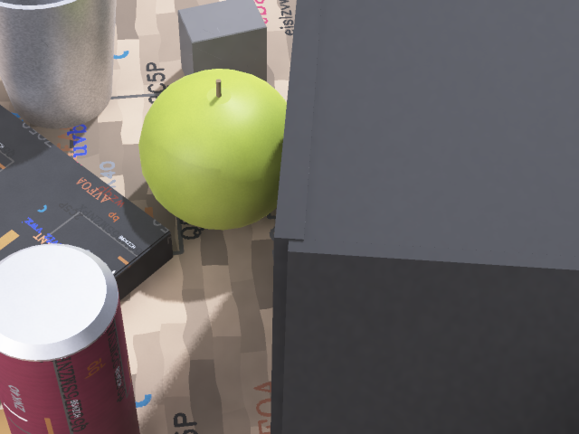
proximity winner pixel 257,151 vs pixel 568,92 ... Pixel 568,92
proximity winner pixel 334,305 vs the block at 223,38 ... Pixel 334,305
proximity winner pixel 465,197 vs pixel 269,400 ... Pixel 465,197
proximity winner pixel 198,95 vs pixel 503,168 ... Pixel 503,168
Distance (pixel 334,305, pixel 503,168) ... 5 cm
